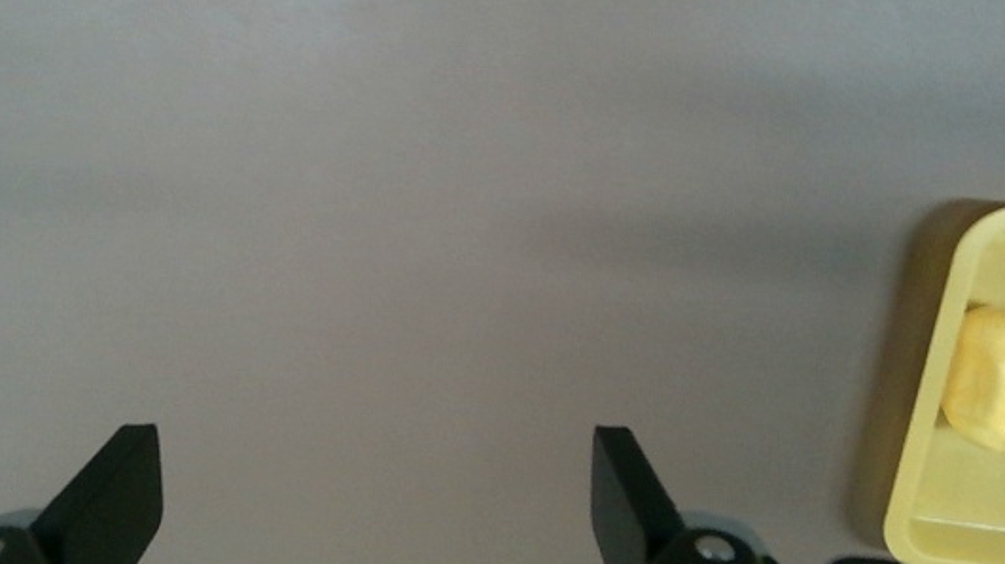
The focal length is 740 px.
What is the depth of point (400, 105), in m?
0.489
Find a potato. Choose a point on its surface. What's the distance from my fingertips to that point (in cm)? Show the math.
Where the fingertips would meet: at (378, 474), depth ≈ 16.4 cm
Potato: at (988, 379), depth ≈ 44.1 cm
Forward = object depth - fingertip depth = 44.1 - 16.4 = 27.7 cm
Right of the fingertips ≈ 35.3 cm
Down from the fingertips ≈ 4.8 cm
Total distance = sqrt(forward^2 + right^2 + down^2) = sqrt(27.7^2 + 35.3^2 + 4.8^2) = 45.1 cm
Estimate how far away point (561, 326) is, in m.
0.506
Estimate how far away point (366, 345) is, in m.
0.524
